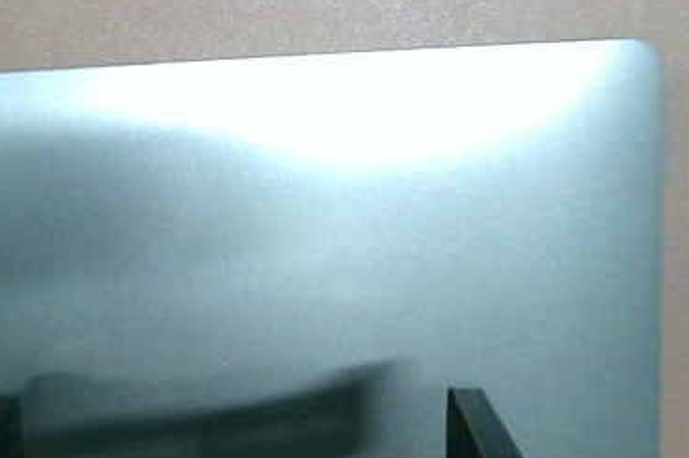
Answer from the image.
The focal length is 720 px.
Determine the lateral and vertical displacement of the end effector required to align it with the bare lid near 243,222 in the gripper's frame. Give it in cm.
0.1 to the right, then 4.0 up
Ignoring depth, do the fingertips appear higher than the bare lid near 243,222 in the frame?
no
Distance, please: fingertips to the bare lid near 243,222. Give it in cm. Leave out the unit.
4.3
